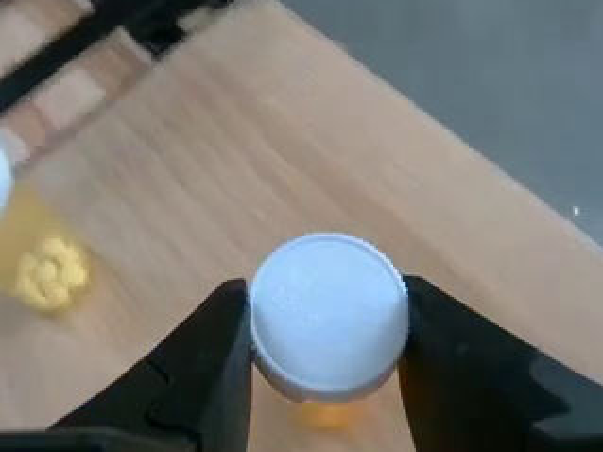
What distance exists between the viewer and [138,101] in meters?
0.190

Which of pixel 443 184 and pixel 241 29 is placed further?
pixel 241 29

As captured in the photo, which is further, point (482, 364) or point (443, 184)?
point (443, 184)

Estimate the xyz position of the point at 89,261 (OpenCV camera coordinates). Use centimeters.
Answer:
(-6.0, 1.0, 17.0)

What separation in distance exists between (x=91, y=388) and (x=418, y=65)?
1342 millimetres

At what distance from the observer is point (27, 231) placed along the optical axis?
0.140 meters

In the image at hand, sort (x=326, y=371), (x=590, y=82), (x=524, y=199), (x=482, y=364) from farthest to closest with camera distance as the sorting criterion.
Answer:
(x=590, y=82)
(x=524, y=199)
(x=326, y=371)
(x=482, y=364)

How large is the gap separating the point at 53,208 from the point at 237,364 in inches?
4.68

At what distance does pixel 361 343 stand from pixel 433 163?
0.094 metres

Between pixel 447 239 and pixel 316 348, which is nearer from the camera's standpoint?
pixel 316 348

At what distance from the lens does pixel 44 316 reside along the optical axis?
0.165 m

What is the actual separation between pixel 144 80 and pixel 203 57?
20 mm

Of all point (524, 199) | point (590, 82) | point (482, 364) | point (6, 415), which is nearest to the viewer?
point (482, 364)

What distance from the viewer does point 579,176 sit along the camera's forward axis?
1.279 meters

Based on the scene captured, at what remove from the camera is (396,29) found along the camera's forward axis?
1.434 metres

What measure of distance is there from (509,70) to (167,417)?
1.449 metres

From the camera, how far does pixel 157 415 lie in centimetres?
6.1

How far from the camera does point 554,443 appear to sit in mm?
58

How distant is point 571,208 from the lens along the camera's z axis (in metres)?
1.254

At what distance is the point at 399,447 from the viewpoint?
15.2 centimetres

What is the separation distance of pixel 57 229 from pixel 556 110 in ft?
4.432

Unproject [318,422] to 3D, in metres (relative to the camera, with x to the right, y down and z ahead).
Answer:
(0.004, 0.048, 0.153)

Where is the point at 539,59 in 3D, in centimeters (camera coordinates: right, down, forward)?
(53.2, -37.4, 138.7)
